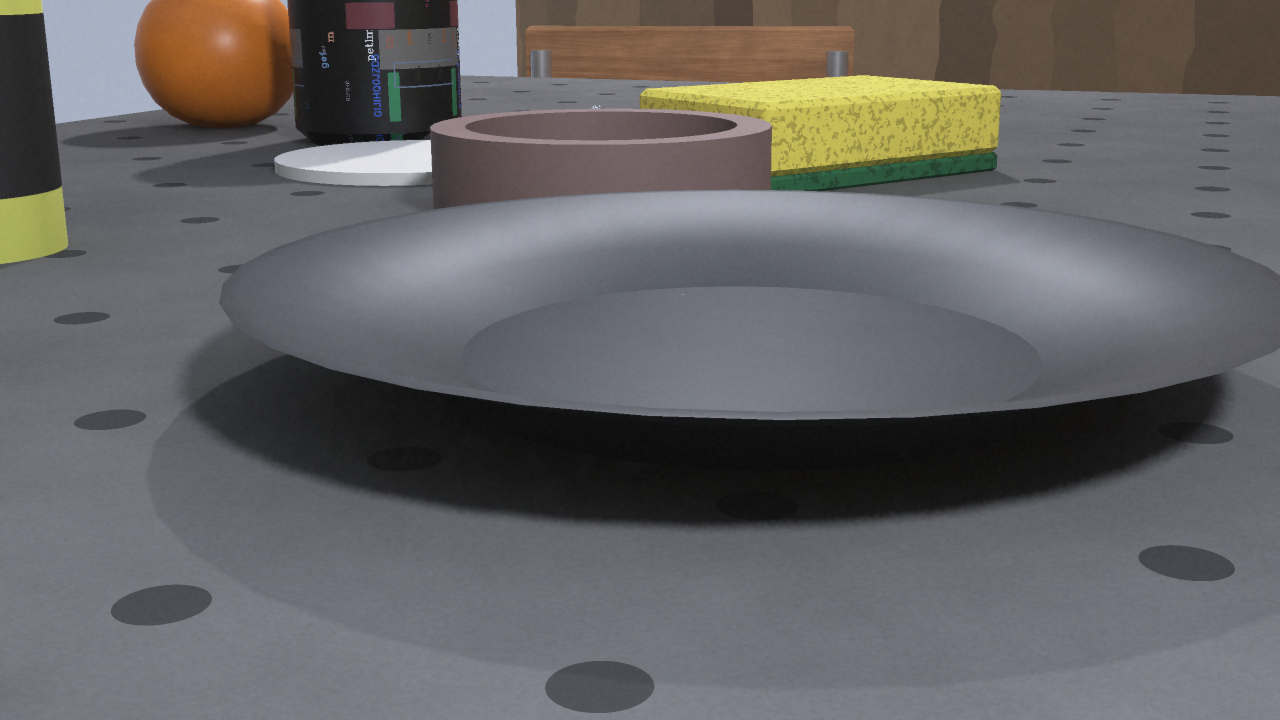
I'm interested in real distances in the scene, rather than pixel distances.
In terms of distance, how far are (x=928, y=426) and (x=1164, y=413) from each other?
0.183ft

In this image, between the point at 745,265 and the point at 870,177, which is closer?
the point at 745,265

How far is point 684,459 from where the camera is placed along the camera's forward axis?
0.644 feet

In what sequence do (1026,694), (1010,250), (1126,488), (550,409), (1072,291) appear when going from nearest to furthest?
(1026,694)
(550,409)
(1126,488)
(1072,291)
(1010,250)

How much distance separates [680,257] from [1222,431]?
120mm

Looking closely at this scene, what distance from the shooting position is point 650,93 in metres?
0.470

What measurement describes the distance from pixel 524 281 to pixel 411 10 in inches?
11.40

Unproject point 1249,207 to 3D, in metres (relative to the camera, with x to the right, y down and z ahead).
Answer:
(0.173, -0.043, 0.411)

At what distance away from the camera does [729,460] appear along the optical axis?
0.640ft

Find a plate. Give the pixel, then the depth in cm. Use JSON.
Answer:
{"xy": [759, 319], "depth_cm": 26.6}

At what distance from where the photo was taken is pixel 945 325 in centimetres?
26.1

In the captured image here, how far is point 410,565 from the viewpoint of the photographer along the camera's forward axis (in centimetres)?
16.7

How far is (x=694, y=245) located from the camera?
0.304 meters

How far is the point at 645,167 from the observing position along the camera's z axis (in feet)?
1.187

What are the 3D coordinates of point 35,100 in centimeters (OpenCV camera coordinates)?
(-14.2, -6.1, 34.1)

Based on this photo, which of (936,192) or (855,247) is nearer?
(855,247)

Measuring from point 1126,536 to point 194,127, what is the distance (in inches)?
21.00

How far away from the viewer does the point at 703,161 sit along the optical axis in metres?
0.368
